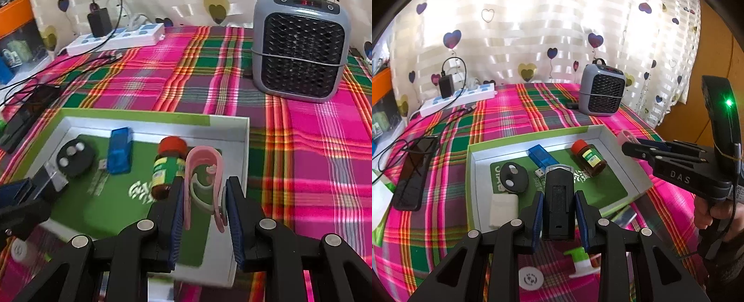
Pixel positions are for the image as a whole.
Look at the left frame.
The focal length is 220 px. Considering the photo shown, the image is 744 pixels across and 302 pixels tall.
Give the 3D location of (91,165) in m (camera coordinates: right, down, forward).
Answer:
(-0.106, 0.018, 0.229)

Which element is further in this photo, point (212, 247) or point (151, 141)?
point (151, 141)

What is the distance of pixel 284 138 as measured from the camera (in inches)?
8.55

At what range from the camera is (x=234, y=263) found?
5.81 inches

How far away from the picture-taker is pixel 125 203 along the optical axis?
7.74 inches

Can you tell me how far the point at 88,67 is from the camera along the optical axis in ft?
1.298

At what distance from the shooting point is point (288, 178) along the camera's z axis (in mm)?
188

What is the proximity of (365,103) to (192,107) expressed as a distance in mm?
259

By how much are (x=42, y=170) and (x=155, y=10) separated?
46.7 cm

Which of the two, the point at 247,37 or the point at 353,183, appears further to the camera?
the point at 247,37

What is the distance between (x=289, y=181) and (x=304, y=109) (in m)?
0.114

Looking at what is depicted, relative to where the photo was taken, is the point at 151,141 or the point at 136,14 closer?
the point at 151,141

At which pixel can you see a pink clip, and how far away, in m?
(218,168), 0.120 m

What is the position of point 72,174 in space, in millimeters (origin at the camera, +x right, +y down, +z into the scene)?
(-123, 28, 212)

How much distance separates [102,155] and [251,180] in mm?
164

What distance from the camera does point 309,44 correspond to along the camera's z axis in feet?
0.610

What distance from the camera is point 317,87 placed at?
216 mm

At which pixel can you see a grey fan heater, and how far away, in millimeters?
(300, 50), 194 millimeters

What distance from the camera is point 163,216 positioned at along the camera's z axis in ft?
0.292
